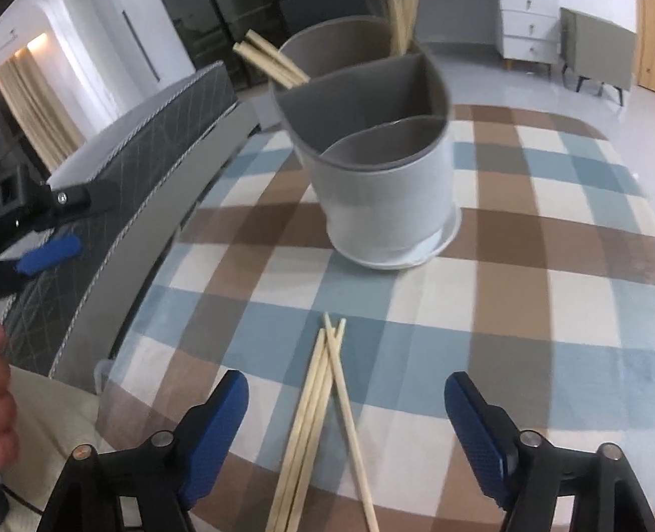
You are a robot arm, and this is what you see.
between the checked tablecloth at (x=566, y=295) and pixel (x=534, y=231) which is further from camera
Answer:
pixel (x=534, y=231)
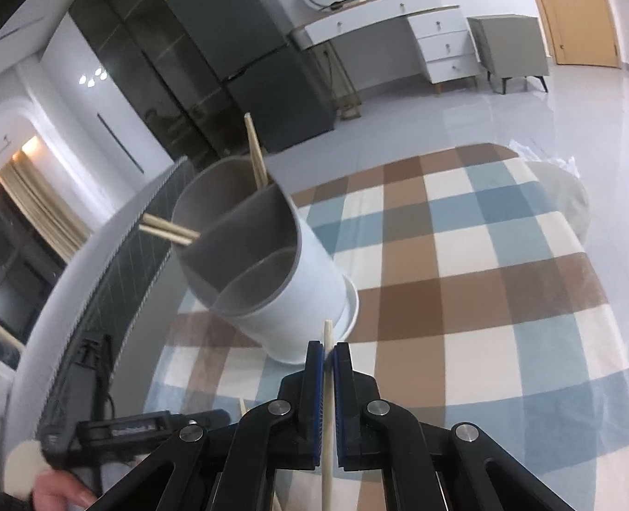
between the dark fridge at (x=248, y=52) and the grey divided plastic holder at (x=275, y=274) which is further from camera
Answer:
dark fridge
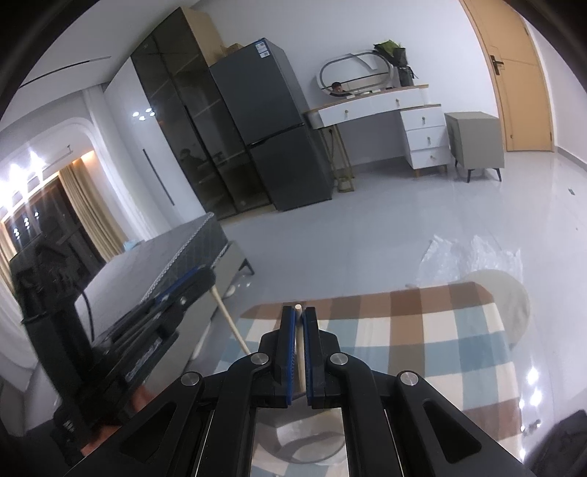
between the checked cloth at (x=422, y=341) and pixel (x=152, y=361) which is further from camera
Answer:
checked cloth at (x=422, y=341)
